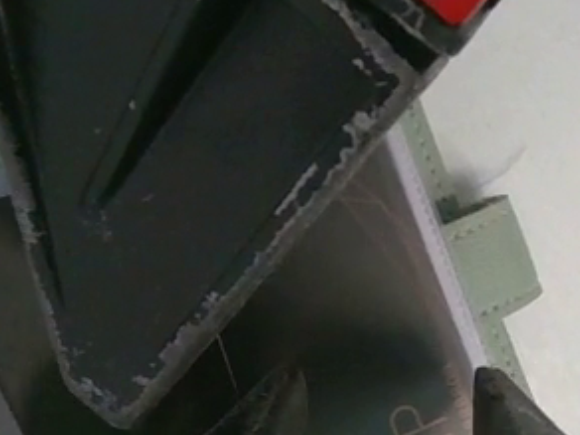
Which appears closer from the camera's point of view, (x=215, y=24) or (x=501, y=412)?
(x=215, y=24)

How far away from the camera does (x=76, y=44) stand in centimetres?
10.5

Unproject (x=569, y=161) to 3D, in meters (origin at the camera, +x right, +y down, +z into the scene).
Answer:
(0.061, -0.012, 0.182)

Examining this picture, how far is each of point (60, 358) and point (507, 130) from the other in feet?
0.333

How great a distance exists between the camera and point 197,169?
104mm

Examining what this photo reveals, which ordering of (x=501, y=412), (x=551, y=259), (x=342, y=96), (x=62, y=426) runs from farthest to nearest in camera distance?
1. (x=551, y=259)
2. (x=62, y=426)
3. (x=501, y=412)
4. (x=342, y=96)

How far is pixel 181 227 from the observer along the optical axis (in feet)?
0.357

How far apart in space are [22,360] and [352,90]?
8.2cm

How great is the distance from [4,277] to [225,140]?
0.060 metres

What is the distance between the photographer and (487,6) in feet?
0.252

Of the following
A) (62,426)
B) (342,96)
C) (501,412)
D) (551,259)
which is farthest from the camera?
(551,259)

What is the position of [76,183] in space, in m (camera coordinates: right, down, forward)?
(-0.027, -0.004, 0.115)

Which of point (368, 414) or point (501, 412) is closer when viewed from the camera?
point (501, 412)

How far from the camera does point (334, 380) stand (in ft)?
0.494

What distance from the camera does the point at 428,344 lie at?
0.153 meters

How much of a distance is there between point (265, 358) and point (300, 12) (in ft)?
0.255

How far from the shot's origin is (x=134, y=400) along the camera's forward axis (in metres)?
0.126

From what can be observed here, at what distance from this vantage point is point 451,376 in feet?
0.504

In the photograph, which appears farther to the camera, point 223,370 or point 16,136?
point 223,370

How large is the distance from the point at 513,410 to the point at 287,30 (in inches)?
2.40

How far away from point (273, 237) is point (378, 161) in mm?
57

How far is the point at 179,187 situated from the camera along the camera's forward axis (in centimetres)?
10.6

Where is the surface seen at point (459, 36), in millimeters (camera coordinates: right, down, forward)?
(15, -16, 75)
